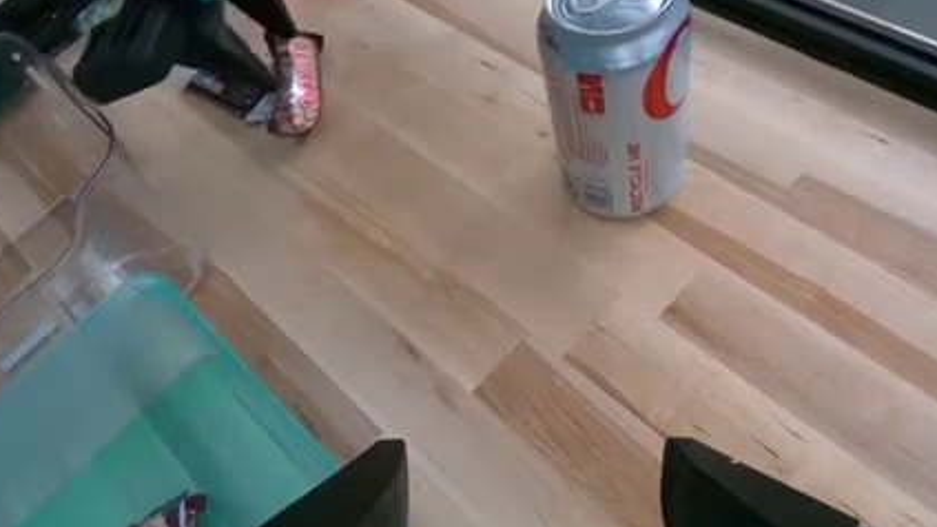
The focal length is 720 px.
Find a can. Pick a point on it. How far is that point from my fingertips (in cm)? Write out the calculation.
Where the fingertips would meet: pixel (547, 468), depth ≈ 10.9 cm
Can: pixel (612, 23), depth ≈ 28.7 cm
Ahead = object depth - fingertip depth = 28.7 - 10.9 = 17.8 cm
Right of the fingertips ≈ 4.3 cm
Down from the fingertips ≈ -14.7 cm
Distance = √(ahead² + right² + down²) = √(17.8² + 4.3² + (-14.7)²) = 23.5 cm
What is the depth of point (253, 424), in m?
0.384
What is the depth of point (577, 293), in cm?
37.8
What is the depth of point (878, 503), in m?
0.303
